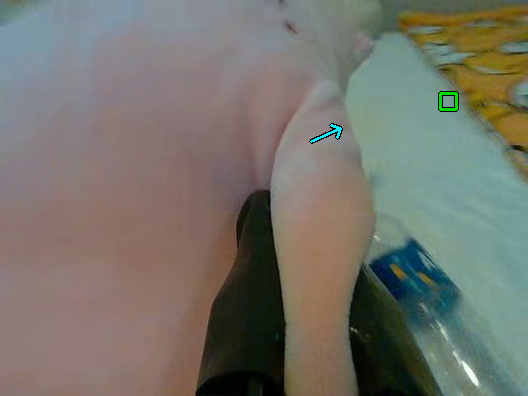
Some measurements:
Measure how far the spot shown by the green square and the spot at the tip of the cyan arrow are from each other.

Best guess: 62.3 cm.

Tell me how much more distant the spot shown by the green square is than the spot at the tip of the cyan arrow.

It's 51.5 cm farther away.

